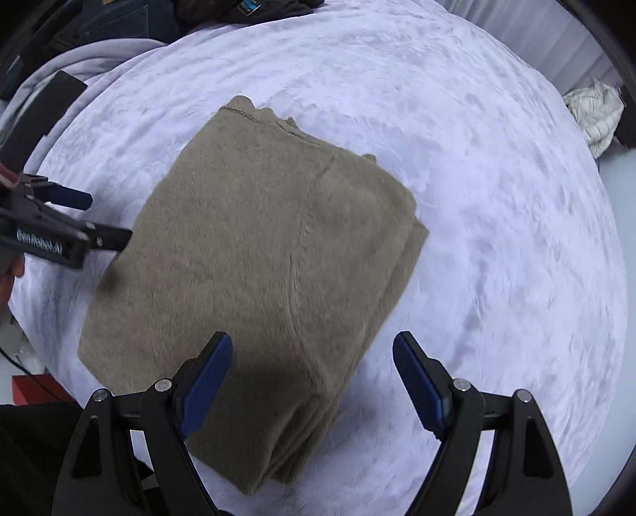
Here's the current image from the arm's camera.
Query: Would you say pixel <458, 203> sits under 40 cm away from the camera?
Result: Yes.
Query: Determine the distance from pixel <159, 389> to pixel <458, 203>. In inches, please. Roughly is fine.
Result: Taking depth into account, pixel <159, 389> and pixel <458, 203> are 11 in apart.
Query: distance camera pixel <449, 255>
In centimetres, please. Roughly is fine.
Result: The z-distance from the camera to pixel <449, 255> is 21 cm.
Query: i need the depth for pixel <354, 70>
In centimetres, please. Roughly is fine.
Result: The depth of pixel <354, 70> is 27 cm.
